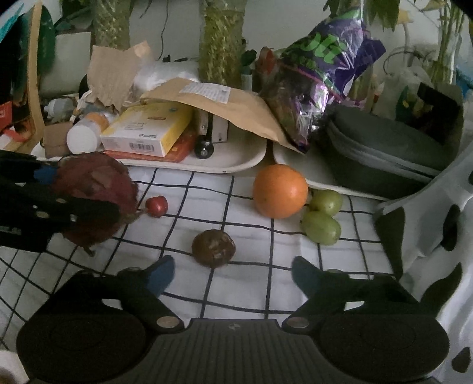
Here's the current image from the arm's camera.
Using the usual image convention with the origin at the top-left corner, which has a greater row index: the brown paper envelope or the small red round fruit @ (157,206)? The small red round fruit
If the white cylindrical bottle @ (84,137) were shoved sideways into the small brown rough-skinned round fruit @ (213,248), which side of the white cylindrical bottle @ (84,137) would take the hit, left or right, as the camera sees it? Right
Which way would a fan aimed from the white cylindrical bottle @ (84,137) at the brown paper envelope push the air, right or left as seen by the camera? Right
